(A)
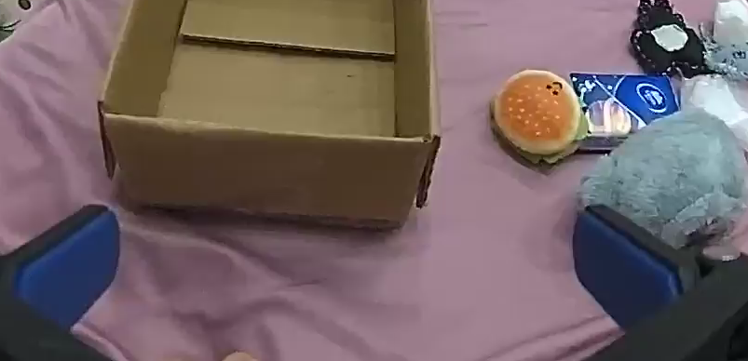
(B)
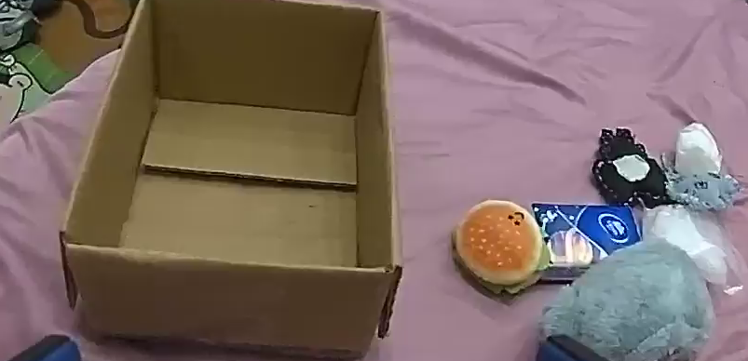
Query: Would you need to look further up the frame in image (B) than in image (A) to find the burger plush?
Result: No
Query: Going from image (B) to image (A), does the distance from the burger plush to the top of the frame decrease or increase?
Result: Decrease
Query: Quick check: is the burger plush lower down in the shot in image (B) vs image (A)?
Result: Yes
